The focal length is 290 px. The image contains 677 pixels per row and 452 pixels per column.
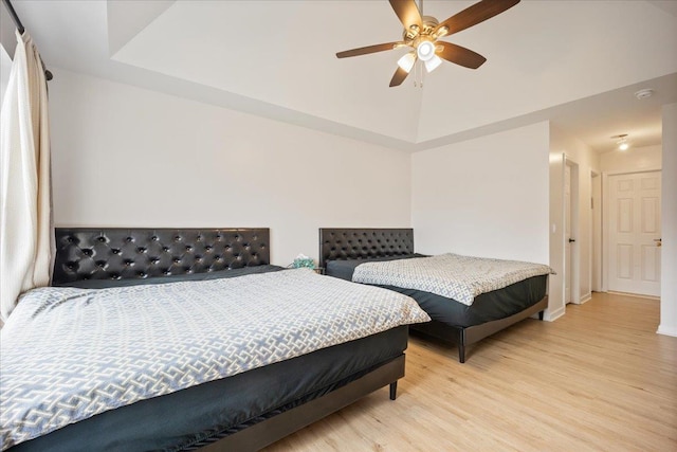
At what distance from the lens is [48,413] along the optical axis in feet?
2.82

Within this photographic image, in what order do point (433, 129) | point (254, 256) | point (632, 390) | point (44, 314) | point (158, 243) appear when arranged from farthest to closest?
point (433, 129)
point (254, 256)
point (158, 243)
point (632, 390)
point (44, 314)

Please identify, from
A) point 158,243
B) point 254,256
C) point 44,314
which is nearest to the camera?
point 44,314

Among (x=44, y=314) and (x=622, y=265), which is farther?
(x=622, y=265)

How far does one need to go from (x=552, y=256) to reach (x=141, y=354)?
4.35 meters

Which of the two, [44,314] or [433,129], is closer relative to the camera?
[44,314]

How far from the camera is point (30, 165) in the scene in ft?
6.19

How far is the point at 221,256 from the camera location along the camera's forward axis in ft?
10.5

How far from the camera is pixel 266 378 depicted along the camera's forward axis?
4.40 ft

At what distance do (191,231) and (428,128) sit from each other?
3.56 meters

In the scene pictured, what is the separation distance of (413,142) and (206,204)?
3.19 metres

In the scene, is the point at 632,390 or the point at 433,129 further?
the point at 433,129

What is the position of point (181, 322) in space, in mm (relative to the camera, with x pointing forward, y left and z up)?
(1414, 759, -465)

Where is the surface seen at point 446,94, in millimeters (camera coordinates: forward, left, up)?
(3947, -1463, 1770)

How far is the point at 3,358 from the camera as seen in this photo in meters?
1.00

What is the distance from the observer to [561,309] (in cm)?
398

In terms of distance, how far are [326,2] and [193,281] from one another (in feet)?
9.22

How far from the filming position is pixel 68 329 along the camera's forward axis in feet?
4.20

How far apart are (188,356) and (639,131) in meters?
5.91

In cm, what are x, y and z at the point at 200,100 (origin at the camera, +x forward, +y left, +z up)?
(309, 146, 133)

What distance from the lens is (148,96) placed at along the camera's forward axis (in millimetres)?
2867

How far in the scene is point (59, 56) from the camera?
2.38 metres

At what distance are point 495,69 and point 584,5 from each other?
34.8 inches
